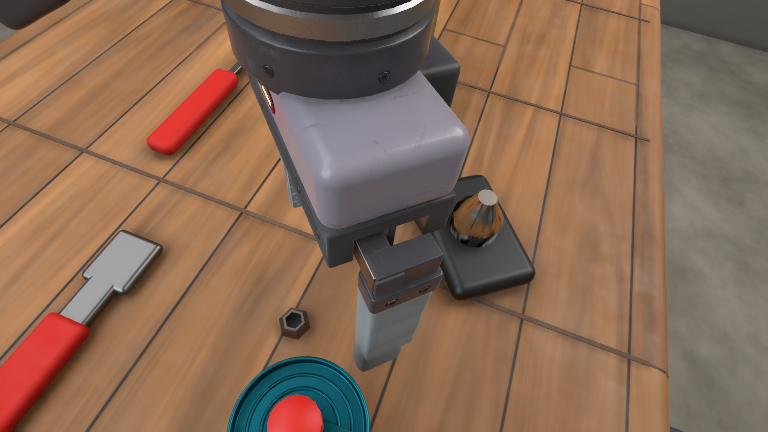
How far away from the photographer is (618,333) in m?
0.344

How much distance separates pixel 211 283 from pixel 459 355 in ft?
0.701

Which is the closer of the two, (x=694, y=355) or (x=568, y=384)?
(x=568, y=384)

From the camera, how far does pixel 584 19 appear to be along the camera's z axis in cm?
61.4

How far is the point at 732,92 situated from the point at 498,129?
6.877 ft

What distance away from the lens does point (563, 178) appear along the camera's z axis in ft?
1.428

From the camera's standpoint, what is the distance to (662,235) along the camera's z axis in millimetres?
407

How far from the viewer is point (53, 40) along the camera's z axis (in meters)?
0.492

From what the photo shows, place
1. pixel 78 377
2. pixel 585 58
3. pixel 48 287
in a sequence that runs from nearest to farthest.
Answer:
pixel 78 377, pixel 48 287, pixel 585 58

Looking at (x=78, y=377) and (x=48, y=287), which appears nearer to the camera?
(x=78, y=377)

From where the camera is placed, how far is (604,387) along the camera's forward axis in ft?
1.046

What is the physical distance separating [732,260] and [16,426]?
1791 mm

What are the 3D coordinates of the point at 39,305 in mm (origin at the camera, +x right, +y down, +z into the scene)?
(-272, 71, 319)

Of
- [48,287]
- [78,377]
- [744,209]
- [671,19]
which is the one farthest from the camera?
[671,19]

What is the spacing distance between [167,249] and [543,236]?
0.347 metres

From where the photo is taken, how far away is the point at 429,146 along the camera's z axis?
111 mm

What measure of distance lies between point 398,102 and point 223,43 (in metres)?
0.486

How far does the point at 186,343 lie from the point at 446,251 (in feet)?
0.725

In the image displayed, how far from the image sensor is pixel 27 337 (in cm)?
29.3

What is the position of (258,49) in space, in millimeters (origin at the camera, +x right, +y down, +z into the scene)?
(-33, -44, 108)

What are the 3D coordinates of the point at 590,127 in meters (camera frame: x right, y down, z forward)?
(0.247, -0.106, 0.483)

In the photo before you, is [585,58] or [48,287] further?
[585,58]

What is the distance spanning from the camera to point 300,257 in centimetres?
36.0
